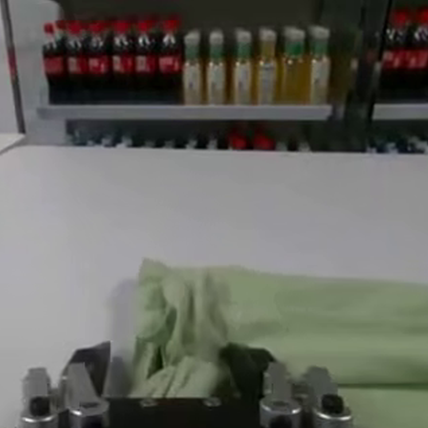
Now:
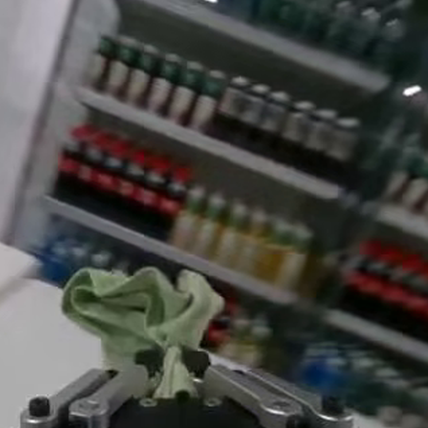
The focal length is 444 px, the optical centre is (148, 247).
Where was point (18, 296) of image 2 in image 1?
[1, 158]
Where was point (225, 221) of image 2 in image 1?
[232, 55]
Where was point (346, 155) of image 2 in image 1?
out of view
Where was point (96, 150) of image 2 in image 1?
[76, 37]
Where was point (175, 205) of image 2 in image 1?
[175, 60]
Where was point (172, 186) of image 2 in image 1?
[165, 41]
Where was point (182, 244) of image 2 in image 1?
[194, 98]
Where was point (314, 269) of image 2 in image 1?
[344, 67]
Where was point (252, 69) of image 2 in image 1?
out of view
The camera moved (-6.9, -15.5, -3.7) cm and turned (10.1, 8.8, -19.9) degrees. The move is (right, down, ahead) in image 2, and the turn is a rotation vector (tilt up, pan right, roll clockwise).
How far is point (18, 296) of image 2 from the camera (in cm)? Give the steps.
Same point in image 1: (1, 158)
Lens distortion: small
Without the rotation = (1, 158) rotated by (-10.1, -8.8, 19.9) degrees = (-44, 176)
Disparity in y = 176 - 296 = -120 px
Pixels from centre = 176 - 247 = -71 px
Depth = (focal length × move down - pixels from centre × move ahead) / disparity = (444 × (-15.5) - (-71) × (-3.7)) / (-120) = (-6882 - 262.7) / (-120) = -7144.7 / (-120) = 59.5 cm
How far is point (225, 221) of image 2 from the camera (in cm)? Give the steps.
Same point in image 1: (232, 55)
Lens distortion: small
Without the rotation = (232, 55) rotated by (-10.1, -8.8, 19.9) degrees = (204, 169)
Disparity in y = 169 - 221 = -52 px
Pixels from centre = 169 - 247 = -78 px
Depth = (focal length × move down - pixels from centre × move ahead) / disparity = (444 × (-15.5) - (-78) × (-3.7)) / (-52) = (-6882 - 288.6) / (-52) = -7170.6 / (-52) = 137.9 cm
